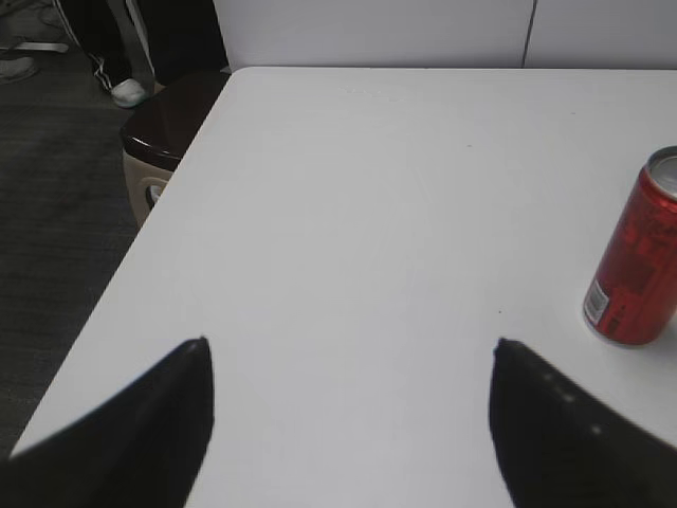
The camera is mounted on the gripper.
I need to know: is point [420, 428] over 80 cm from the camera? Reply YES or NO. NO
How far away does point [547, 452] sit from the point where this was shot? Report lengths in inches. Roughly 3.5 in from the viewpoint.
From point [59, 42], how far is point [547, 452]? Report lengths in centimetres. Straight line: 254.9 cm.
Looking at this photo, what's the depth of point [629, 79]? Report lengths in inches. 24.4 in, roughly.
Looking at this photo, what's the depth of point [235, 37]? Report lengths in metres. 0.649 m from the camera.
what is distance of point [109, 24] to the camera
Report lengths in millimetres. Its depth is about 1675 mm.
